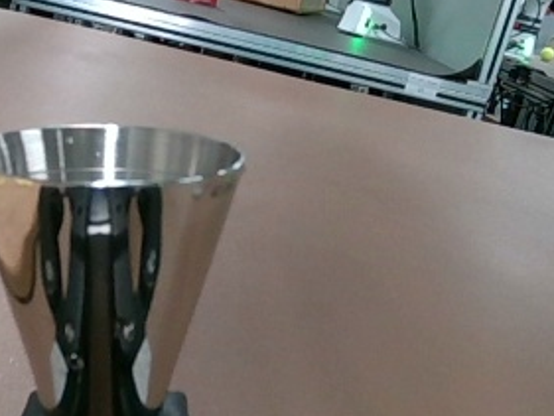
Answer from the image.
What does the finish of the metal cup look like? It is smooth and mirror-like, with dark shapes reflected in its side.
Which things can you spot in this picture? There's a shiny metal cup, a brownish tabletop, a metal-framed dark surface behind it, and a white device with a green light.
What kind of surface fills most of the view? It is a plain, flat, pinkish-brown surface, like a tabletop.
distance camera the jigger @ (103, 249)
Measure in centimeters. 10.6
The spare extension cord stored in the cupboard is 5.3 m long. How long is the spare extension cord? The spare extension cord is 5.3 m long.
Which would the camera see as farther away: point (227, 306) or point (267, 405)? point (227, 306)
